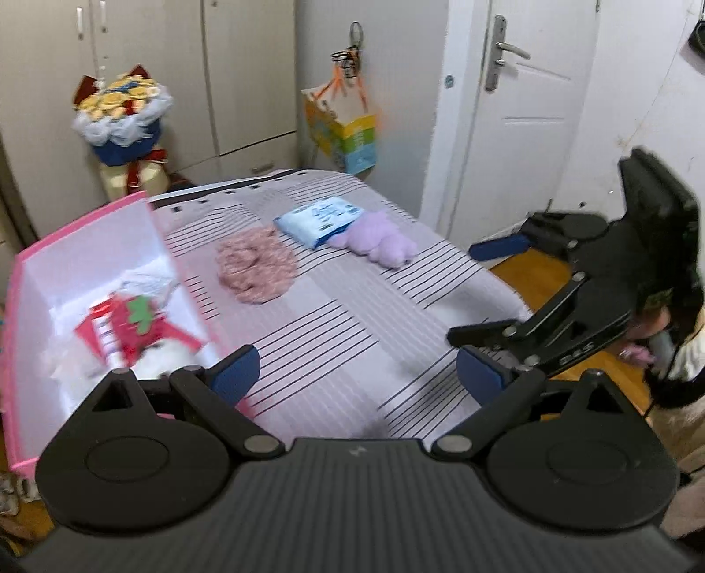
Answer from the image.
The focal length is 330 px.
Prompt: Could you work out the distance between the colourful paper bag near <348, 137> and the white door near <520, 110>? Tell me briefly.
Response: That's roughly 572 mm.

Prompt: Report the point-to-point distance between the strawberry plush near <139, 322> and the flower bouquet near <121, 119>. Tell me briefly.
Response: Around 556 mm, point to point.

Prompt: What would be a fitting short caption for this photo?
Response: Robot grippers tidying a bedroom

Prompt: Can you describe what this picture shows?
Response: Black grippers with blue pads are held over a striped cloth with soft items on it, beside an open pink-edged box in a room with cabinets and a white door.

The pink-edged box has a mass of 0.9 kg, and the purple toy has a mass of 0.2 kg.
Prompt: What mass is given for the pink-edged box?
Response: 0.9 kg

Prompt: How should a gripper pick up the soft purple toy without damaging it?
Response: Close the jaws gently around its body and lift it without squeezing hard.

